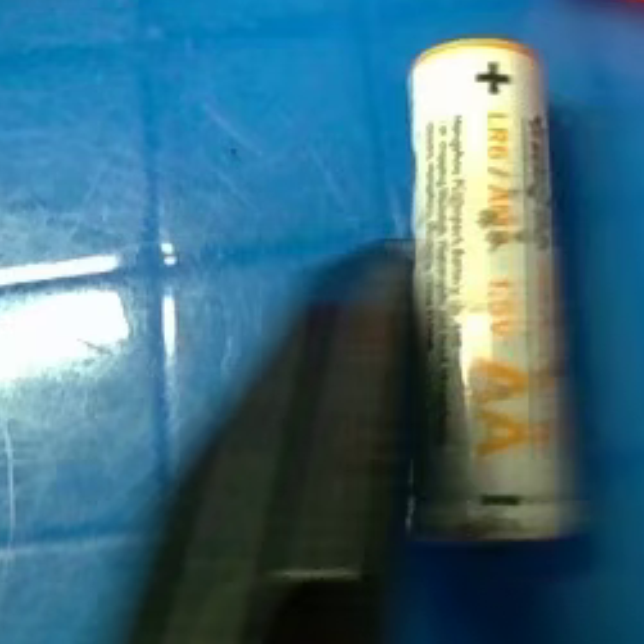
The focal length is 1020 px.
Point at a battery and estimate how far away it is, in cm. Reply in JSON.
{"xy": [496, 319], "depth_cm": 9.4}
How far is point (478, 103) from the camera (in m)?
0.101
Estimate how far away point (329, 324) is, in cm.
9.4
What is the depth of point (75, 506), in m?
0.101
